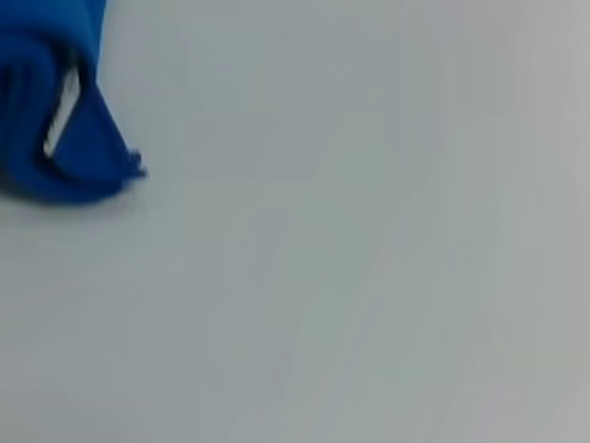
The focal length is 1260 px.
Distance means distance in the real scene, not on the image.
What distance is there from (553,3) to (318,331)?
0.172 metres

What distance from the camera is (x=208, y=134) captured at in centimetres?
44.2

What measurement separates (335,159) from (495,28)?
8.8 cm

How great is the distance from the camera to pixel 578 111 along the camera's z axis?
45.2cm

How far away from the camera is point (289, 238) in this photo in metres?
0.416

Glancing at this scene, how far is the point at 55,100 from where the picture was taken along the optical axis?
40.1cm

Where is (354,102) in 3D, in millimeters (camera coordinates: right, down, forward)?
(21, -42, 452)

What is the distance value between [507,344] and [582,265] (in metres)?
0.041

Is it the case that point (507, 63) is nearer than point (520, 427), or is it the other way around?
point (520, 427)

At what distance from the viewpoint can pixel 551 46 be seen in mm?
471

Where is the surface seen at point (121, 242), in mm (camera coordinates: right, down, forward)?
(-57, 7, 413)

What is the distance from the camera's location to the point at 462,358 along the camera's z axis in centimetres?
39.1

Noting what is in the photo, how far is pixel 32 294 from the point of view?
15.77 inches

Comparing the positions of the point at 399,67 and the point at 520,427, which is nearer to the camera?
the point at 520,427

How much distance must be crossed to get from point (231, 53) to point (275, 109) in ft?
0.104

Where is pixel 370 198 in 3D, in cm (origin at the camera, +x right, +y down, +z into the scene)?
(2.6, -0.8, 42.7)

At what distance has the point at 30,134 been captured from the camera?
406mm

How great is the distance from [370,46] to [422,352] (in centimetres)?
13.0

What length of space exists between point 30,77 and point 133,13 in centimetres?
9.2

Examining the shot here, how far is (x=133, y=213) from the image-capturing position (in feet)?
1.381
